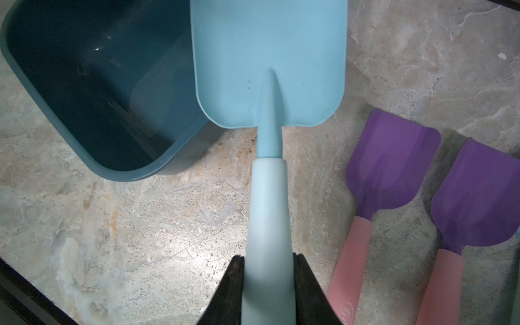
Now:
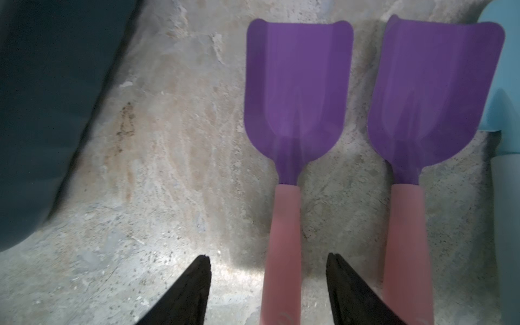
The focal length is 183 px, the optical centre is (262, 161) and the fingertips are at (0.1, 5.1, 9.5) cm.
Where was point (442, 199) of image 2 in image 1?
[475, 275]
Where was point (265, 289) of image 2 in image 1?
[332, 285]
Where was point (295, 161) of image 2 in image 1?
[372, 205]
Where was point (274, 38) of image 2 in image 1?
[385, 123]
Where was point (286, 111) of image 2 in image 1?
[374, 169]
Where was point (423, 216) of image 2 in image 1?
[458, 280]
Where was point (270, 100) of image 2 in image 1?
[365, 157]
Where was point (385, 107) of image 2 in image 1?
[446, 193]
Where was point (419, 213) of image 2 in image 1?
[456, 277]
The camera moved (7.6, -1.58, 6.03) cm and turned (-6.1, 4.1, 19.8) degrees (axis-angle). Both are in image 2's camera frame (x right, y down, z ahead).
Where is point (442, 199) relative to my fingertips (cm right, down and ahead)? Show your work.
In image 1: (475, 275)
Lens distortion: small, but non-square pixels can throw off triangulation
Depth ≈ 12.8 cm
Right of the camera ≈ 12.6 cm
Down from the camera ≈ 2.5 cm
From the fingertips = (right, down, depth) - fingertips = (12.6, 2.5, 12.8) - (0.1, 5.1, 9.5) = (12.5, -2.6, 3.3) cm
Would the fingertips close on that exact spot? no
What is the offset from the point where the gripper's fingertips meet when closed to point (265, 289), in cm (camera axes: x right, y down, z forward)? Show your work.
In image 1: (332, 285)
Lens distortion: small
Corrected for the turn = (332, 285) rotated by (6.1, -4.1, -19.8) degrees = (345, 230)
Shift in x = 345 - 265 = 80 px
Pixels from centre = 345 - 262 = 83 px
Depth = (focal length × move right - pixels from centre × move ahead) / shift = (183 × 7.6 - 83 × 6.03) / 80 = (1390.8 - 500.49) / 80 = 890.31 / 80 = 11.1 cm
Right of the camera ≈ 0.1 cm
Down from the camera ≈ 7.2 cm
From the fingertips = (right, down, depth) - fingertips = (0.1, 7.2, 11.1) - (0.1, 5.1, 9.5) = (0.0, 2.1, 1.6) cm
Would the fingertips close on that exact spot? no
